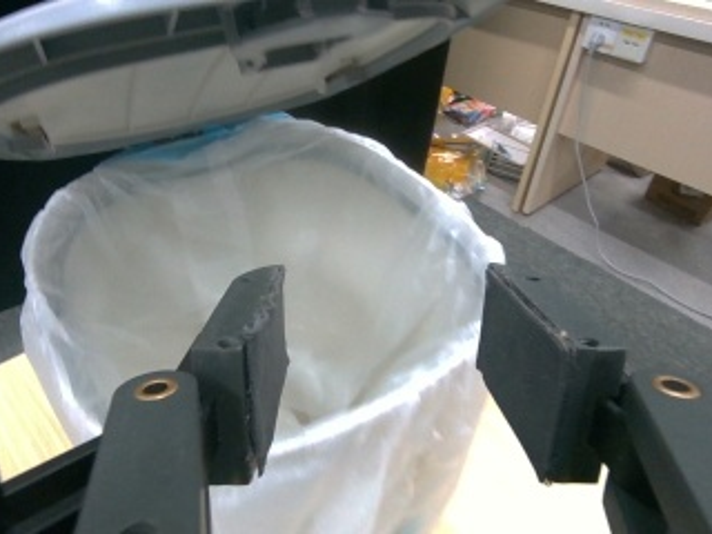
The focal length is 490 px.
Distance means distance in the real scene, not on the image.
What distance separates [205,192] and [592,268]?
4.859 feet

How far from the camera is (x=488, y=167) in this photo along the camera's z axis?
74.91 inches

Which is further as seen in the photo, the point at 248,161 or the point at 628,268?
the point at 628,268

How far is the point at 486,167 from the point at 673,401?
193.6cm

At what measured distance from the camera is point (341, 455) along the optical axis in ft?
0.493

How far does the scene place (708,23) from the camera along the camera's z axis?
1128 mm

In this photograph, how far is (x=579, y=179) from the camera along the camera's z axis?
182.8cm

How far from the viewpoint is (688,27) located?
45.53 inches

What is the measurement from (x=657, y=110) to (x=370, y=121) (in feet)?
2.487

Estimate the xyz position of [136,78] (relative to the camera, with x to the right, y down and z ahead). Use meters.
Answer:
(-0.088, -0.075, 0.190)

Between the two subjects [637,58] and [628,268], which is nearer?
[637,58]

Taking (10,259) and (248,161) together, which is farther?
(10,259)

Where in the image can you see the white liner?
[359, 292]

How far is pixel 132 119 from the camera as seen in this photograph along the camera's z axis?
0.227 metres

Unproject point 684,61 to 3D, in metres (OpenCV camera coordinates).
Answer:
(0.804, -0.505, 1.205)

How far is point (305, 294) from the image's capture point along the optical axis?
0.339 meters

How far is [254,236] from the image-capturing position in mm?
313

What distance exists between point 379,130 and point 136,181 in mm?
1201
